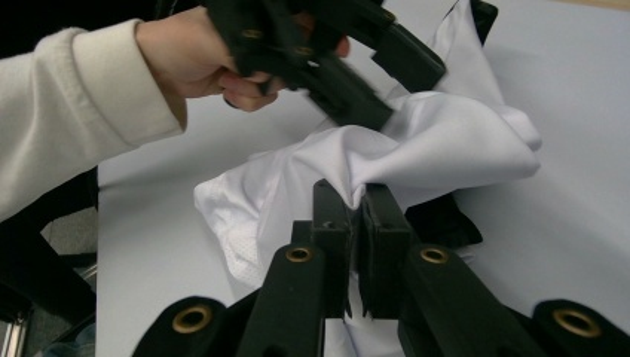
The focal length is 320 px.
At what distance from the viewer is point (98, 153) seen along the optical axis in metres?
0.252

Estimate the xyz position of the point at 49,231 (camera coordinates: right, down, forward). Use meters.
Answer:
(-1.237, 0.248, 1.497)

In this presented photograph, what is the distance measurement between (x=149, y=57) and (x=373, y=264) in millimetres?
216

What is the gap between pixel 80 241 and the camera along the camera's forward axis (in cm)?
136.8

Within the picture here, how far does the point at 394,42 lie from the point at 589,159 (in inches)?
5.56

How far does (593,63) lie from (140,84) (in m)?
0.339

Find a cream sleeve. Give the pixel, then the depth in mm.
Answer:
[76,112], 226 mm

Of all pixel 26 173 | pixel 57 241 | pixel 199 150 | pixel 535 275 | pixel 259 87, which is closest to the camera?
pixel 535 275

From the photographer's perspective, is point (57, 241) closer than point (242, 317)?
No

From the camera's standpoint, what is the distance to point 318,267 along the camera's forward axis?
6.4 centimetres

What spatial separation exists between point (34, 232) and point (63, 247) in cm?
120.5

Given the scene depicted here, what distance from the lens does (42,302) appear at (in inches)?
18.64

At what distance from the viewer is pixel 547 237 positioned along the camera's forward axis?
0.576 ft

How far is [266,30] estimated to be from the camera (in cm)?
14.5

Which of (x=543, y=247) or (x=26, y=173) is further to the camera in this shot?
(x=26, y=173)

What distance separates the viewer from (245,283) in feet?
0.696

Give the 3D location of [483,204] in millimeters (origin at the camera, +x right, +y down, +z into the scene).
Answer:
(105, 16, 199)

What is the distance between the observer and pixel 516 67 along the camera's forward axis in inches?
10.70
